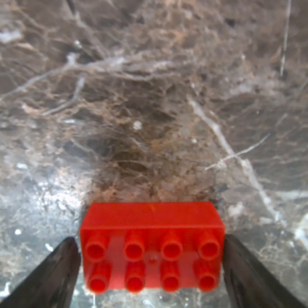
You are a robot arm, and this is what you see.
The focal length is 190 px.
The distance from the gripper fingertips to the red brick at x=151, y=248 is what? The red brick at x=151, y=248 is 1.2 centimetres away.
